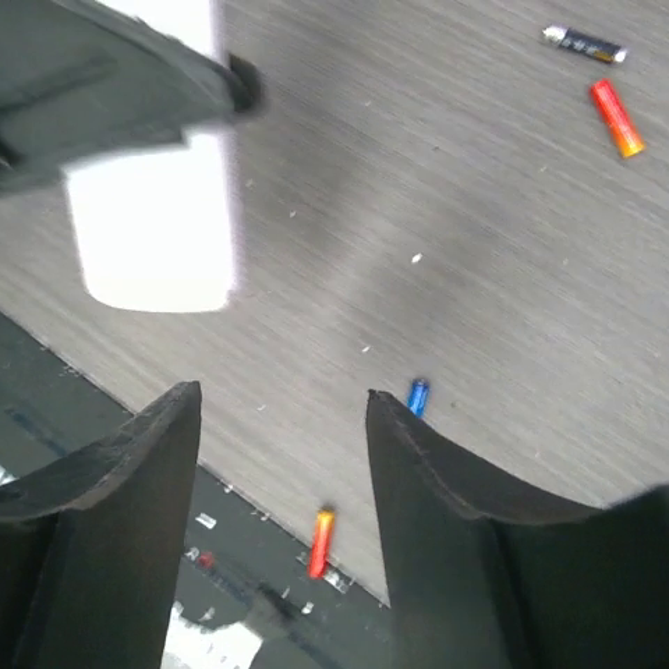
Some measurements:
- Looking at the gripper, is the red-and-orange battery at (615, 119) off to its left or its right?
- Right
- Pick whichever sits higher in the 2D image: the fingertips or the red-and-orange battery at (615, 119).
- The red-and-orange battery at (615, 119)
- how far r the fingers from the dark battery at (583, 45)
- 27 centimetres
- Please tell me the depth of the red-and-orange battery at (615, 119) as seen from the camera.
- 28 centimetres
